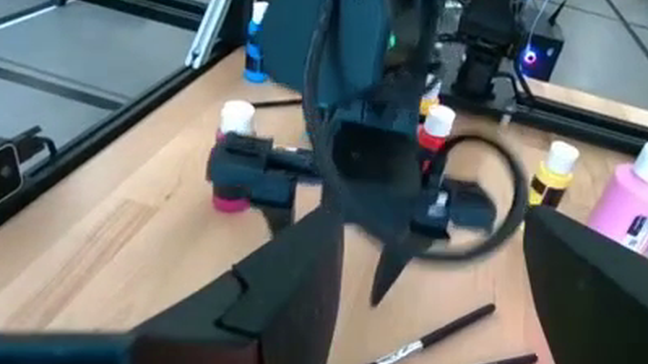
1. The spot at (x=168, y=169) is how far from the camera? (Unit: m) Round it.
That's 0.53 m.
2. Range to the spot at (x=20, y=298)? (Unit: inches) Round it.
The camera is 16 in from the spot at (x=20, y=298).
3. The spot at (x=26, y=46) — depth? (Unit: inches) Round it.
Estimated at 96 in.
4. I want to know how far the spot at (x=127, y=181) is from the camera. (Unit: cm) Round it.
The camera is 51 cm from the spot at (x=127, y=181).
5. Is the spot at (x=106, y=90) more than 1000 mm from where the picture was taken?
Yes
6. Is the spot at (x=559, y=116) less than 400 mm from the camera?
No
